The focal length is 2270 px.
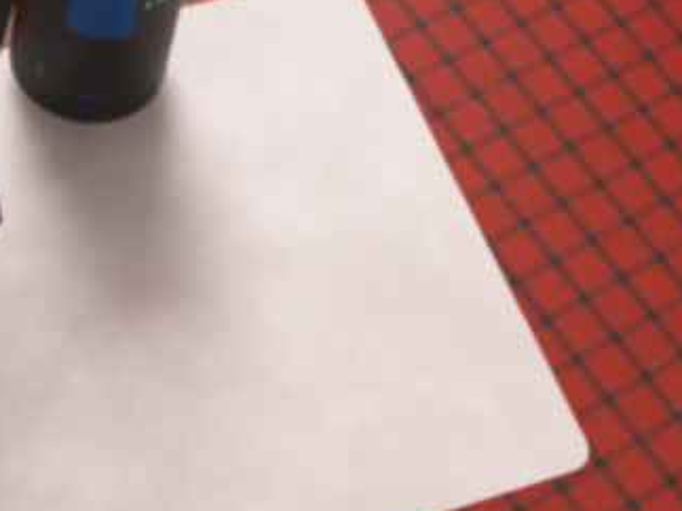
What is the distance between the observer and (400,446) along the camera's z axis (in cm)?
96.6

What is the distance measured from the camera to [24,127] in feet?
3.309

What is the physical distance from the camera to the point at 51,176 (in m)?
0.999

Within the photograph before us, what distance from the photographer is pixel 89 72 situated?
0.975m
